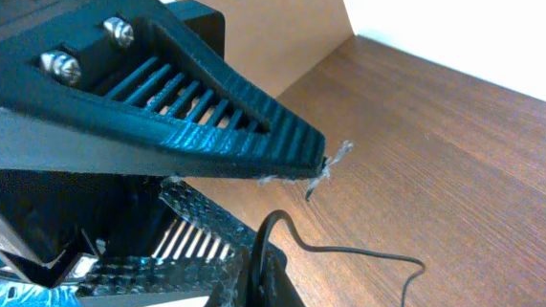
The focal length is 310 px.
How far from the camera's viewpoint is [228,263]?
0.402ft

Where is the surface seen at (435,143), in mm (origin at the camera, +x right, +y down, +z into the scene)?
(291, -17, 568)

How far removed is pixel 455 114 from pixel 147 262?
24.24 inches

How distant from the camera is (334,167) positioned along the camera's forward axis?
2.068 ft

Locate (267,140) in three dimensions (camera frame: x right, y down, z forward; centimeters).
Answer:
(-0.1, -0.3, 7.4)

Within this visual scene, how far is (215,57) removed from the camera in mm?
87

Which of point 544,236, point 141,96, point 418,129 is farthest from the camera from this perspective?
point 418,129

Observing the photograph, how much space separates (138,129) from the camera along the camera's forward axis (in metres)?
0.063

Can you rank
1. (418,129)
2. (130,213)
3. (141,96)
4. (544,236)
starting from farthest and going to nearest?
(418,129) → (544,236) → (130,213) → (141,96)

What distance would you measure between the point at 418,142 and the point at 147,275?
569 millimetres

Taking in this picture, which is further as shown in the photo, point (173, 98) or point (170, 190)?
point (170, 190)

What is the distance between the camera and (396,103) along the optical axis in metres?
0.660

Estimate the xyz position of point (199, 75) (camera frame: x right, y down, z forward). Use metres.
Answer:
(-0.020, -0.021, 0.083)

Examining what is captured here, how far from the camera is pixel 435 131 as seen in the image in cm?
58.4

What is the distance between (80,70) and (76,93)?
1.0 cm

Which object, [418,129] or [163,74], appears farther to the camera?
[418,129]

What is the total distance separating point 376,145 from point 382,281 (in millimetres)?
257

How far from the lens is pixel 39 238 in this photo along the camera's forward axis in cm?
9.4

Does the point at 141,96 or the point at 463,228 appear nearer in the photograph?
the point at 141,96

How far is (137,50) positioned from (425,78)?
0.693 meters

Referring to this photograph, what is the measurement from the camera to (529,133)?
1.678ft

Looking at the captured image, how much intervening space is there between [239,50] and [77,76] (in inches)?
27.47

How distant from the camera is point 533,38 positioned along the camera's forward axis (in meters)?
0.482
